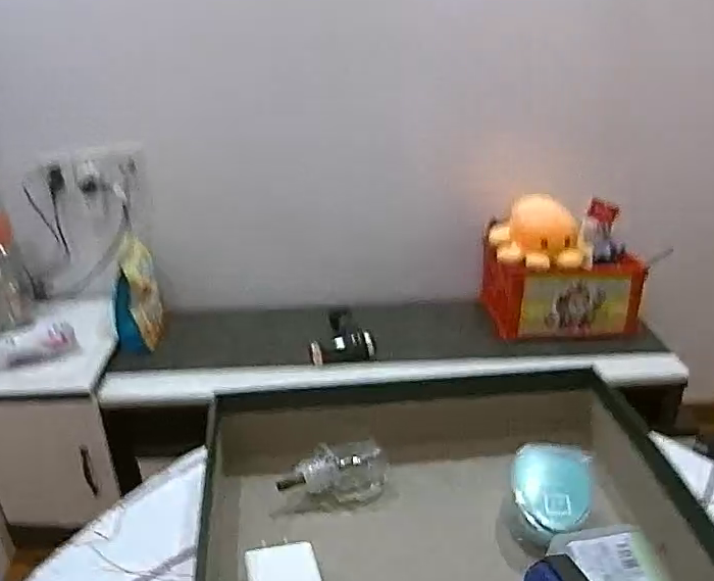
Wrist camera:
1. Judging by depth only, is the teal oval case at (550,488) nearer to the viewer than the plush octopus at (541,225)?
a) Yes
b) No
a
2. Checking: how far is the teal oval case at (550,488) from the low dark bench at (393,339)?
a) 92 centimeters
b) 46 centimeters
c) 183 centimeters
a
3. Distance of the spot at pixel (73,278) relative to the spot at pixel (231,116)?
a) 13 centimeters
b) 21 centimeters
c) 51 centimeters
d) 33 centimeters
c
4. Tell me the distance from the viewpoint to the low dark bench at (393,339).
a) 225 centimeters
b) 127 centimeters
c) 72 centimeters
b
